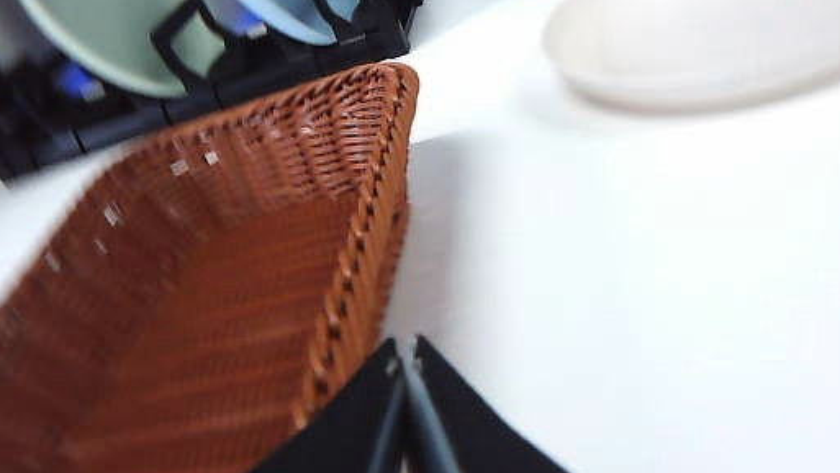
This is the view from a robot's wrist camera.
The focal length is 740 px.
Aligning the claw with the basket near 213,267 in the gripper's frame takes 11 centimeters left and 10 centimeters down.
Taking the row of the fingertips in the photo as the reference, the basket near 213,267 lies above it.
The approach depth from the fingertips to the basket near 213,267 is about 26 centimeters.
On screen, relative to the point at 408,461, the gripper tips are higher.
